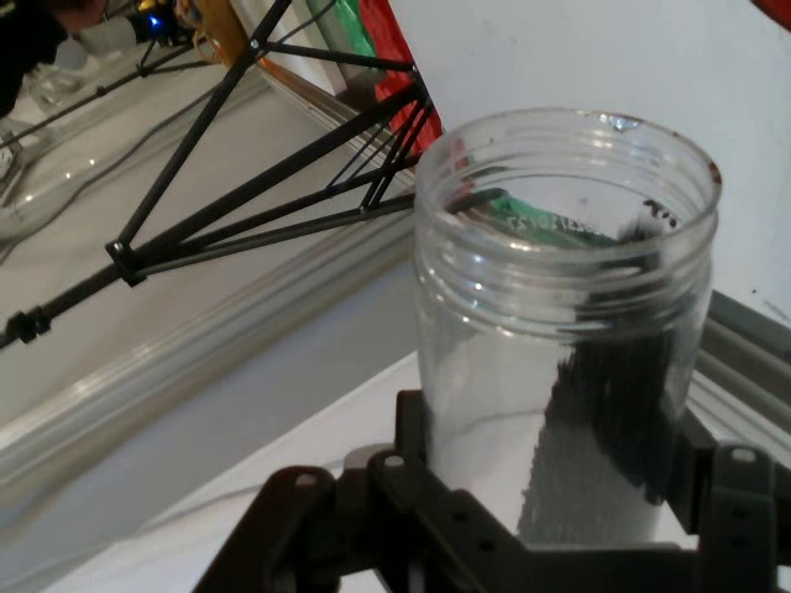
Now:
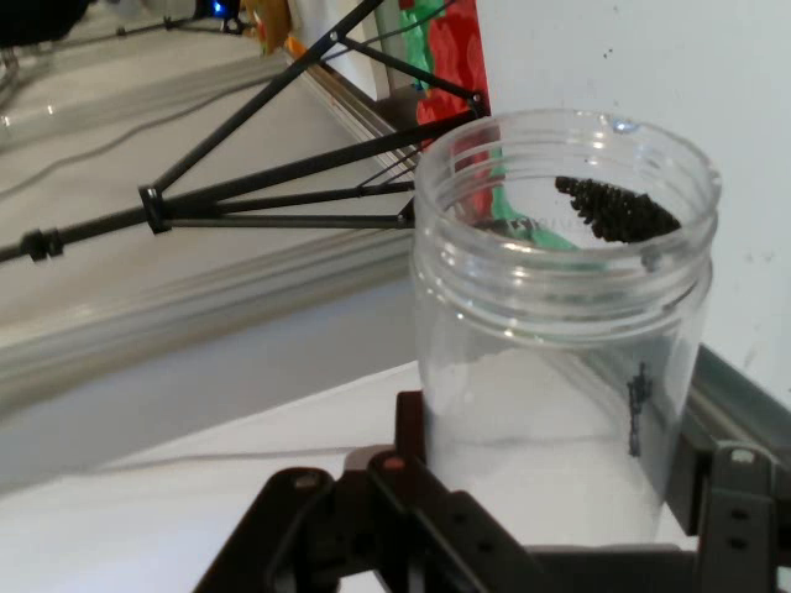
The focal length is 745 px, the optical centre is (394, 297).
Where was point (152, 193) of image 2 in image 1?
[119, 247]
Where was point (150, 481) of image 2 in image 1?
[187, 527]
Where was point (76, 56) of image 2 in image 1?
[72, 123]
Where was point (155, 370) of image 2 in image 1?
[179, 415]
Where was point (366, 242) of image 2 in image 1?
[354, 238]
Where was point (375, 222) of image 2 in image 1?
[338, 220]
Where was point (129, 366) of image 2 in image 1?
[155, 417]
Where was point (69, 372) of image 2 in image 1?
[101, 437]
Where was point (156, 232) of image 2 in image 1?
[132, 285]
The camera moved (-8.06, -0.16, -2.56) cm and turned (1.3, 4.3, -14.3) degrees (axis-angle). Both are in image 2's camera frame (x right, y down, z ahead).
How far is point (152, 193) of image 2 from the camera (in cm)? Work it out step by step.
Match in image 1: (119, 247)
Lens distortion: small
With the camera's turn undone = (119, 247) rotated by (-1.3, -4.3, 14.3) degrees = (74, 187)
Parallax in x = 74 - 152 = -78 px
Pixels from centre = 74 - 394 = -320 px
Depth = (focal length * move right - pixels from centre * move ahead) / parallax = (745 * (-8.06) - (-320) * (-2.56)) / (-78) = (-6004.7 - 819.2) / (-78) = -6823.9 / (-78) = 87.5 cm
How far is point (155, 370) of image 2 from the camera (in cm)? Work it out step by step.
Match in image 1: (179, 415)
Lens distortion: small
With the camera's turn undone = (179, 415) rotated by (-1.3, -4.3, 14.3) degrees = (91, 370)
Parallax in x = 91 - 155 = -64 px
Pixels from centre = 91 - 394 = -303 px
Depth = (focal length * move right - pixels from centre * move ahead) / parallax = (745 * (-8.06) - (-303) * (-2.56)) / (-64) = (-6004.7 - 775.68) / (-64) = -6780.38 / (-64) = 105.9 cm
